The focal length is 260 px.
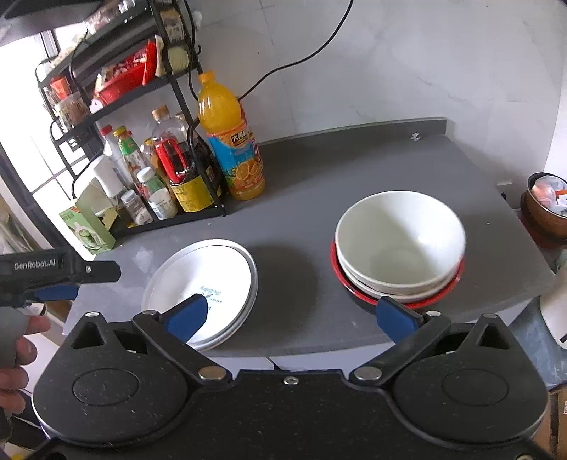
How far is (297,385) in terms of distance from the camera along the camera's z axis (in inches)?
2.09

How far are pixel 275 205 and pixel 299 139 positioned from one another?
217 mm

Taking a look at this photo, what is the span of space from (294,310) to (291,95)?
49.4 centimetres

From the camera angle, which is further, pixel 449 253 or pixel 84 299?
pixel 84 299

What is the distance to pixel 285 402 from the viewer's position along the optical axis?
0.156ft

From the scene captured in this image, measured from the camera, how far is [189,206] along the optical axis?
1.779 feet

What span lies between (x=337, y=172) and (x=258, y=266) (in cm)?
28.5

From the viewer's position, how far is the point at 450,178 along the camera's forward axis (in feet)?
1.591

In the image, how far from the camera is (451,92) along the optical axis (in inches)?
21.08

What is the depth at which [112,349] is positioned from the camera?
56 millimetres

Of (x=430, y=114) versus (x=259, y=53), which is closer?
(x=259, y=53)

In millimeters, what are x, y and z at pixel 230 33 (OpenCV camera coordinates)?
(-139, -454, 456)

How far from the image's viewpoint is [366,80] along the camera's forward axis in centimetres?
54.2

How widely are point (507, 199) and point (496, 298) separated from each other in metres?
0.768

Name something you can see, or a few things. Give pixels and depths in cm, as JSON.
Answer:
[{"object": "black rack", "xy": [134, 95], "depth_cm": 38.2}, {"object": "orange juice bottle", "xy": [230, 137], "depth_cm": 47.0}, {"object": "countertop", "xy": [353, 183], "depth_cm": 53.8}]

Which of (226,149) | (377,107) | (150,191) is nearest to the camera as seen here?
(226,149)

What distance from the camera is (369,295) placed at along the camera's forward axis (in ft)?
0.889

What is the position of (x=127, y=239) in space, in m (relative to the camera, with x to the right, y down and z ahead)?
(-0.438, 0.012, 0.602)
